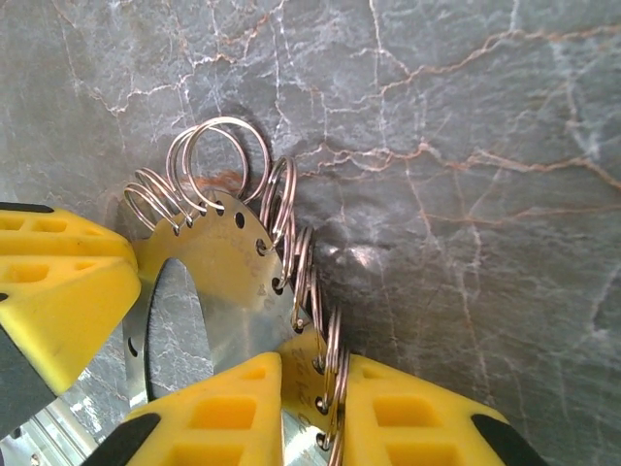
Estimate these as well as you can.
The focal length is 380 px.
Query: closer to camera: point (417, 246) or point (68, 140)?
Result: point (417, 246)
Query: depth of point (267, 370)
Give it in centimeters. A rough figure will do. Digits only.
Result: 8
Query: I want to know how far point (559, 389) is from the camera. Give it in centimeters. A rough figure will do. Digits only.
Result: 7
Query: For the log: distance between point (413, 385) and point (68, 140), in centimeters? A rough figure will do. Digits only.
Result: 16
